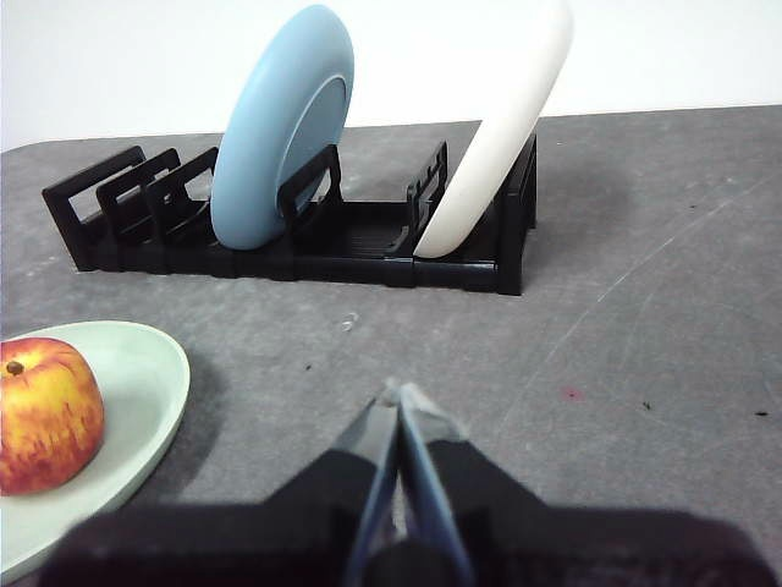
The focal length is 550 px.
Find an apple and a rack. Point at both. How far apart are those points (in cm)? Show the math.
Apple: pixel (53, 402), depth ≈ 26.0 cm
Rack: pixel (161, 223), depth ≈ 46.2 cm
Difference across the image ≈ 11.5 cm
Depth difference = 46.2 - 26.0 = 20.2 cm
Straight-line distance = sqrt(difference across the image^2 + depth difference^2) = sqrt(11.5^2 + 20.2^2) = 23.2 cm
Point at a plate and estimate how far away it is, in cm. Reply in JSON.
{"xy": [139, 366], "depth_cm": 35.8}
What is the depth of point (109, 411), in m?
0.336
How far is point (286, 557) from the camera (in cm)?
5.3
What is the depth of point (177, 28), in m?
0.788
